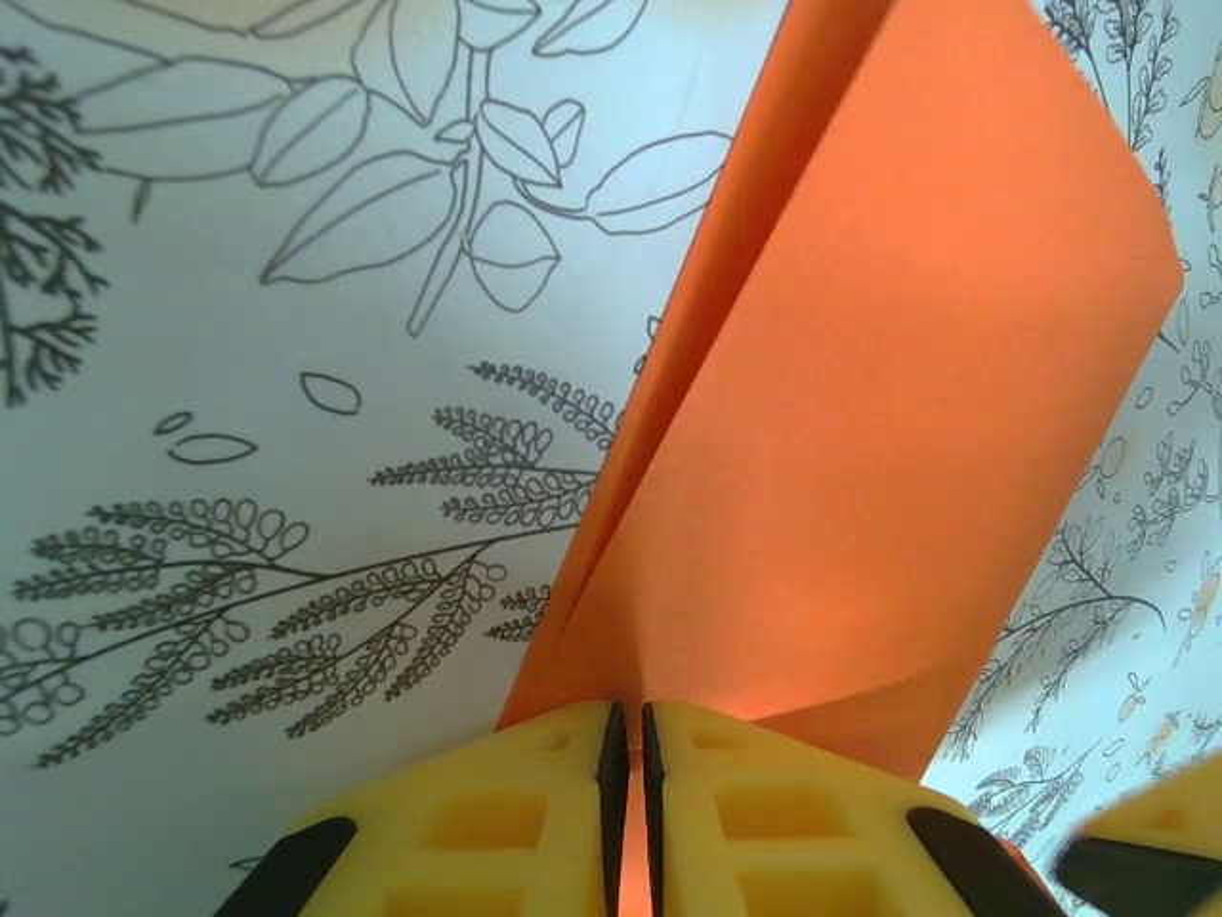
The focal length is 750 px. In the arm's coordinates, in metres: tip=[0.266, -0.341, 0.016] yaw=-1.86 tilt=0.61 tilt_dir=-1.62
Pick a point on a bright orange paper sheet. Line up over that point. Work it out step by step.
Bright orange paper sheet: at (927, 287)
Going straight down, the gripper lands at: (624, 725)
Error right in the picture ≈ 0.044 m
Error up in the picture ≈ 0.053 m
Picture right, in the arm's axes = (cos(yaw), sin(yaw)) = (cos(-1.86), sin(-1.86)) = (-0.285, -0.958)
Picture up, in the arm's axes = (-sin(yaw), cos(yaw)) = (0.958, -0.285)
Move = error right × picture right + error up × picture up = 0.044 × (-0.285, -0.958) + 0.053 × (0.958, -0.285) = (0.038, -0.057) m
New position = tip + move = (0.266, -0.341) + (0.038, -0.057) = (0.304, -0.398) m
Distance to move = √(0.038² + (-0.057)²) = 0.069 m
Lined up to begin with (within 0.02 m)? 0.069 ≥ 0.02, so no
